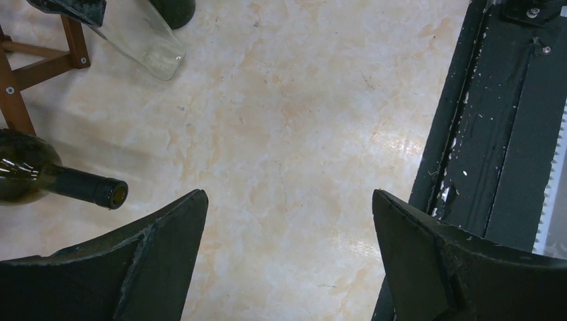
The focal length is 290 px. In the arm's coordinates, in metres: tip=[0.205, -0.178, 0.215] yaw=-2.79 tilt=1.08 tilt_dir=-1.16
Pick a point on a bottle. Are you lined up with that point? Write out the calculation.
Bottle: pixel (34, 176)
Going straight down, the gripper lands at: (305, 212)
Gap right in the picture ≈ -0.256 m
Gap up in the picture ≈ 0.029 m
Picture right, in the arm's axes = (cos(yaw), sin(yaw)) = (cos(-2.79), sin(-2.79)) = (-0.939, -0.344)
Picture up, in the arm's axes = (-sin(yaw), cos(yaw)) = (0.344, -0.939)
Move = gap right × picture right + gap up × picture up = -0.256 × (-0.939, -0.344) + 0.029 × (0.344, -0.939) = (0.250, 0.061) m
Target = tip + move = (0.205, -0.178) + (0.250, 0.061) = (0.455, -0.117) m
Distance to move = √(0.250² + 0.061²) = 0.257 m
Lined up (within 0.02 m)? 0.257 ≥ 0.02, so no
